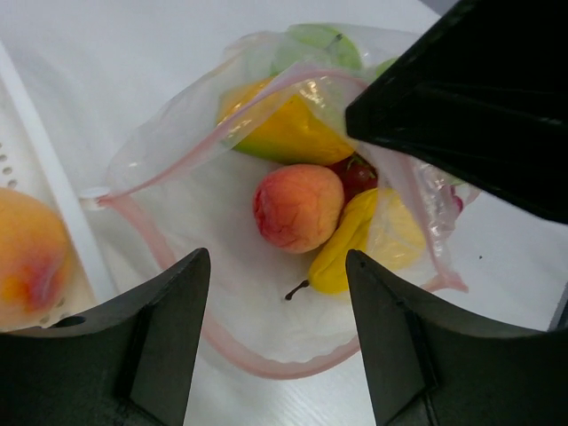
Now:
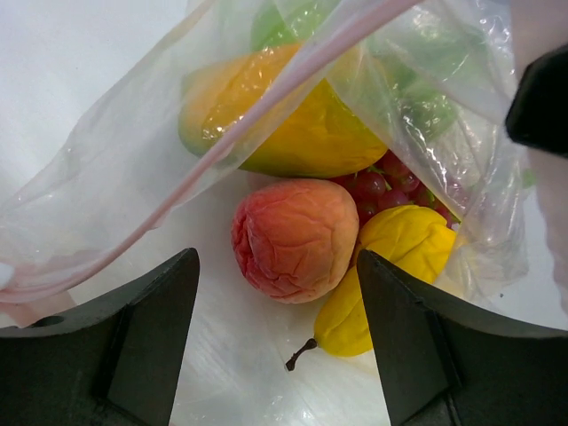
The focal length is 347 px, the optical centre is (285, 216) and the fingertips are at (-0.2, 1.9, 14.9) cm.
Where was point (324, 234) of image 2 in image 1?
[312, 198]
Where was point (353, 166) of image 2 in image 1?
[331, 156]
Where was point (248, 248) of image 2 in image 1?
[262, 213]
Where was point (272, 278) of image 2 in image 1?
[277, 230]
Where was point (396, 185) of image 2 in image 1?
[377, 174]
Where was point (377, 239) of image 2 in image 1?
[353, 208]
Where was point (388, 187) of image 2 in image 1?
[372, 176]
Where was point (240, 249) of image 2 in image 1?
[258, 215]
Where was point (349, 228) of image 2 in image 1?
[331, 196]
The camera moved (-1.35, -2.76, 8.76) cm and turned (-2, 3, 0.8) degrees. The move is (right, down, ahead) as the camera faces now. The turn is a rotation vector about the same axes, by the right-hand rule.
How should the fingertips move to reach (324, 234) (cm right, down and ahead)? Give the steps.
Same point in image 1: (312, 198)
Lens distortion: small
Without the rotation = (312, 198) rotated by (2, -3, -0.8) degrees = (293, 186)
Shift in y = 186 - 234 = -48 px
Pixels from centre = 186 - 216 = -30 px
Depth = (focal length * move down - pixels from centre * move ahead) / shift = (347 * (-2.76) - (-30) * 8.76) / (-48) = (-957.72 - (-262.8)) / (-48) = -694.92 / (-48) = 14.5 cm
Right of the camera = (x - centre x) * depth / focal length = (324 - 285) * 14.5 / 347 = 1.6 cm
Down from the camera = (y - centre y) * depth / focal length = (234 - 216) * 14.5 / 347 = 0.8 cm
From the fingertips = (right, down, depth) - fingertips = (1.6, 0.8, 14.5) - (-0.2, 1.9, 14.9) = (1.8, -1.1, -0.4) cm
Would the fingertips close on that exact spot? maybe
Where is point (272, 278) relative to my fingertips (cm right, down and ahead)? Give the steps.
Same point in image 1: (277, 230)
Lens distortion: small
Without the rotation = (277, 230) rotated by (2, -3, -0.8) degrees = (259, 218)
Shift in y = 218 - 278 = -60 px
Pixels from centre = 218 - 216 = 2 px
Depth = (focal length * move down - pixels from centre * move ahead) / shift = (347 * (-2.76) - 2 * 8.76) / (-60) = (-957.72 - 17.52) / (-60) = -975.24 / (-60) = 16.3 cm
Right of the camera = (x - centre x) * depth / focal length = (272 - 285) * 16.3 / 347 = -0.6 cm
Down from the camera = (y - centre y) * depth / focal length = (278 - 216) * 16.3 / 347 = 2.9 cm
From the fingertips = (right, down, depth) - fingertips = (-0.6, 2.9, 16.3) - (-0.2, 1.9, 14.9) = (-0.4, 1.0, 1.4) cm
Would the fingertips close on that exact spot? maybe
